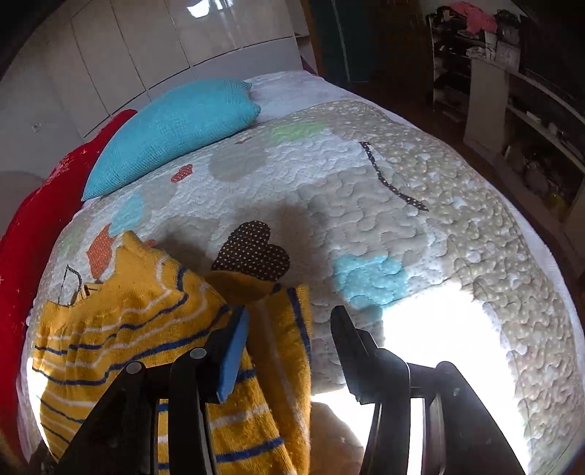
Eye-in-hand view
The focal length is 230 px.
**Question:** The surface at (x=207, y=164) and the sweater seen at (x=128, y=329): distance? No need to be exact. Reply in plain English.
**Answer:** I get 26 cm.

**Question:** Distance from the surface at (x=420, y=95) to the surface at (x=114, y=314)? No need to be exact. Reply in plain English.
**Answer:** 256 cm or so.

**Question:** From where this photo was taken, how far away is the surface at (x=114, y=314)? No need to be exact. Reply in plain English.
**Answer:** Roughly 17 cm from the viewpoint.

**Question:** Would the surface at (x=420, y=95) be farther from the viewpoint than the sweater seen at (x=128, y=329)? Return a boolean.
**Answer:** true

